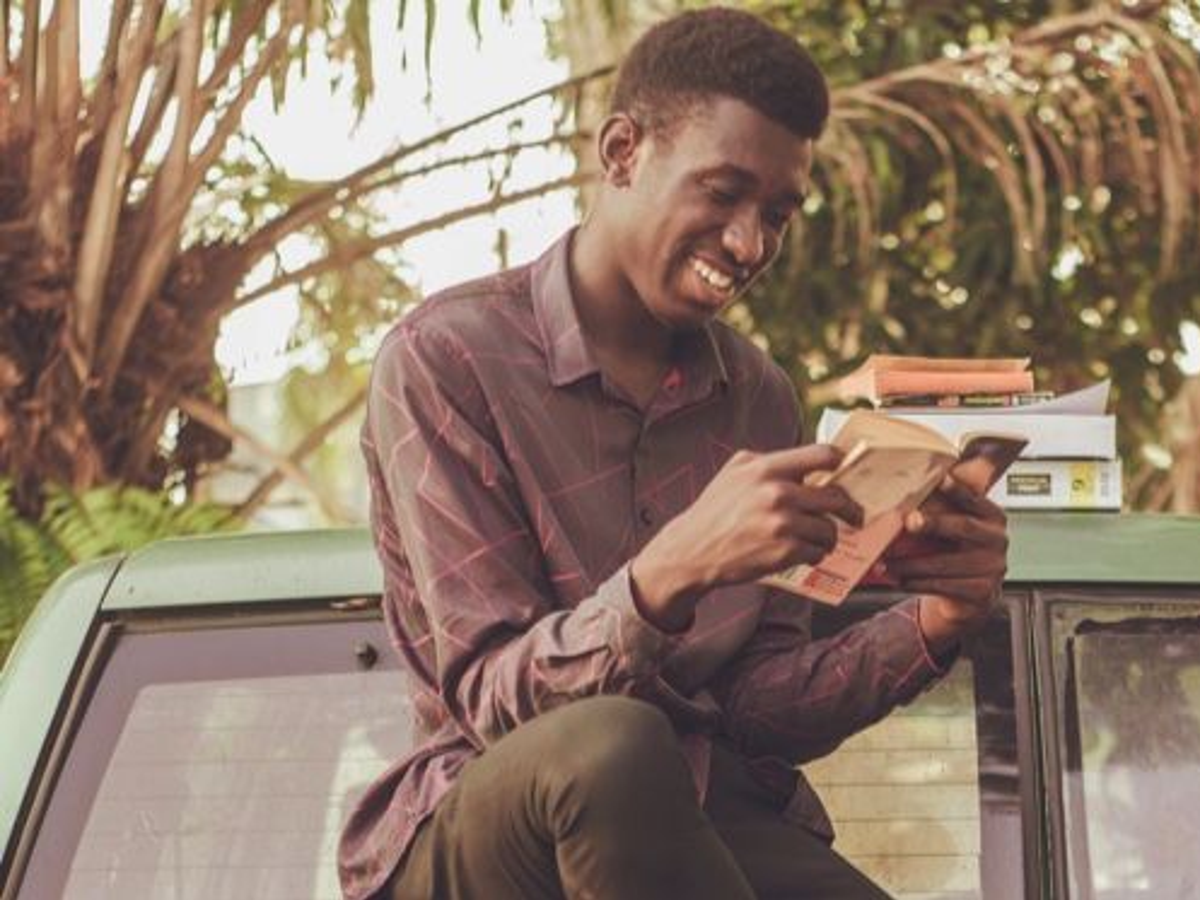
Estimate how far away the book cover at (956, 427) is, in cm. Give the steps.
Edge pixels: (817, 430), (1117, 438)
Physical size ≈ 33.8 cm
Size in pixels = √((1117 - 817)² + (438 - 430)²) = 300 px
Focal length ≈ 3040 px
Depth = focal length × physical size / size in pixels = 3040 × 33.8 / 300 = 342.5 cm
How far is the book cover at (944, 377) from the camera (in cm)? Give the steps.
Edge pixels: (837, 380), (1034, 379)
Physical size ≈ 22.3 cm
Size in pixels = √((1034 - 837)² + (380 - 379)²) = 197 px
Depth = focal length × physical size / size in pixels = 3040 × 22.3 / 197 = 344.1 cm
